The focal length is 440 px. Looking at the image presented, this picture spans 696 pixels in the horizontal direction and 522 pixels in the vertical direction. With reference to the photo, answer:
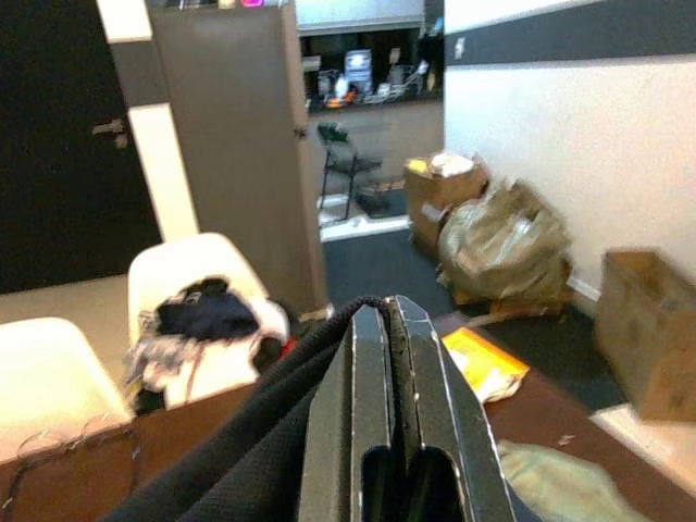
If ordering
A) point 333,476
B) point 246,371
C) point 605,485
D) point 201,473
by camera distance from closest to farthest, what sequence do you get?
point 333,476 → point 201,473 → point 605,485 → point 246,371

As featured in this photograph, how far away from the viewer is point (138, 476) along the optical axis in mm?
529

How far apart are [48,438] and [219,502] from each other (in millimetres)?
810

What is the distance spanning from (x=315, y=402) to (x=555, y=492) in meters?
0.46

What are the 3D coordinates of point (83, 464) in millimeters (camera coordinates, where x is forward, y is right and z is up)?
(558, -332, -258)

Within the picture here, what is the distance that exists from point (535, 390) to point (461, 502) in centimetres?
58.6

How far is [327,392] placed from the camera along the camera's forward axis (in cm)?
7.9

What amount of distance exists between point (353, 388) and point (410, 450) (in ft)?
0.04

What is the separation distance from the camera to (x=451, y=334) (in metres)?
0.71

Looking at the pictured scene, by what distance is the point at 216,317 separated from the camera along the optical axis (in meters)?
0.95

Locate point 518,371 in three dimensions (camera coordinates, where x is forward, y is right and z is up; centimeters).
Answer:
(61.7, 23.7, -15.6)

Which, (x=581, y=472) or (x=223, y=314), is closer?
(x=581, y=472)

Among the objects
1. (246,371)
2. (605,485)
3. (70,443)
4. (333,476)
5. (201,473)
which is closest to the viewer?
(333,476)

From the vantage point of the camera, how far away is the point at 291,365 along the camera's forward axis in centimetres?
12.1

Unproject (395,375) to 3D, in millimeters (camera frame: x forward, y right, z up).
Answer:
(85, 9, -22)

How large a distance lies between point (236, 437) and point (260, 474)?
2.8 cm

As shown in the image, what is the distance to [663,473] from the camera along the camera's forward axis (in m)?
0.46

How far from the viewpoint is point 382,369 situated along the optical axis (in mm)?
80

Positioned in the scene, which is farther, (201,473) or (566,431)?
(566,431)

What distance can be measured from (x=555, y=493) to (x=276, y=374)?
0.43 m

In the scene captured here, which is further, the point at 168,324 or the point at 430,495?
the point at 168,324

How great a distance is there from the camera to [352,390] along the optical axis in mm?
76

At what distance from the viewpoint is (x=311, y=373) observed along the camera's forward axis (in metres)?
0.11
